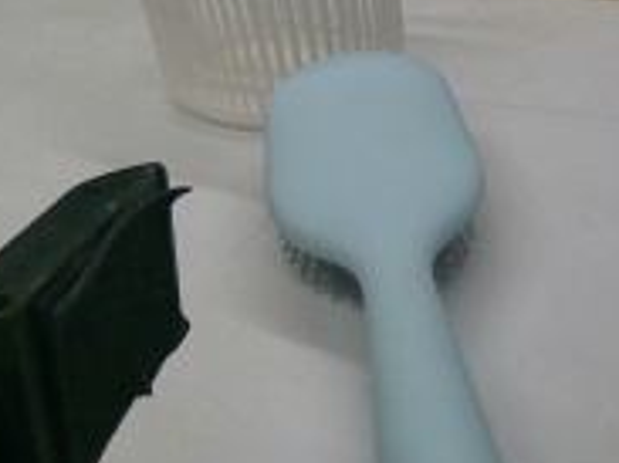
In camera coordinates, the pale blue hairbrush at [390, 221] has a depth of 214 mm.
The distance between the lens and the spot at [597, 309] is 220 mm.
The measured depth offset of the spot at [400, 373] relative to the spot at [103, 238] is 86 mm.
